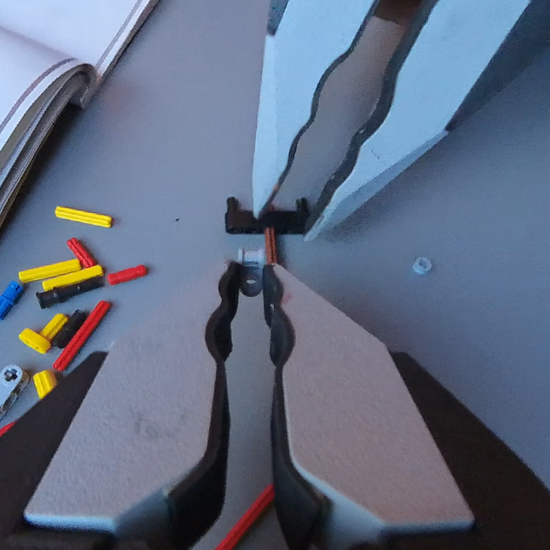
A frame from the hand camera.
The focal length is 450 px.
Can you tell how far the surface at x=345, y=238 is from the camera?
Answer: About 21.2 cm
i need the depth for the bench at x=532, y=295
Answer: About 21.5 cm
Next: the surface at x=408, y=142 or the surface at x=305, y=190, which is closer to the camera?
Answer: The surface at x=408, y=142
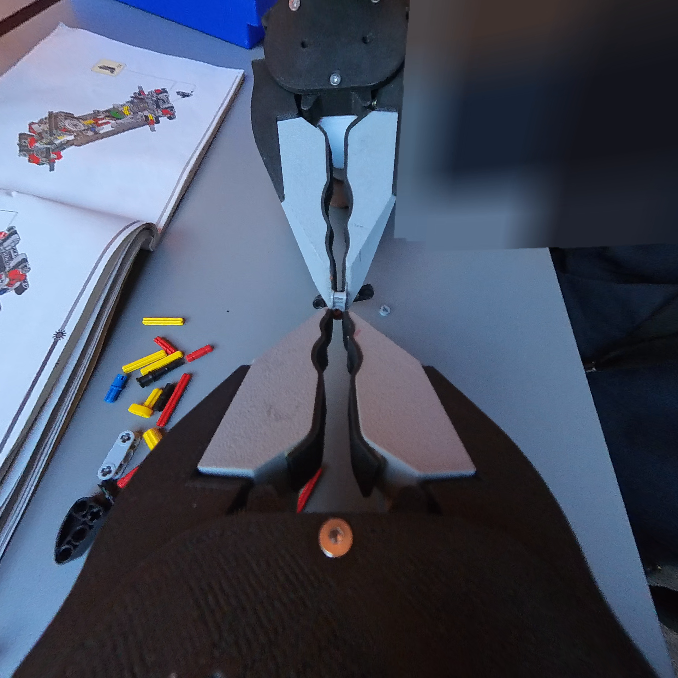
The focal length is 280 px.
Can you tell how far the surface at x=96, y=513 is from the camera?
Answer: About 13.3 cm
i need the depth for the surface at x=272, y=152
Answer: About 15.0 cm
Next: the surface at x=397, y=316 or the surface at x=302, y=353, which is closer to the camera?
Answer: The surface at x=302, y=353
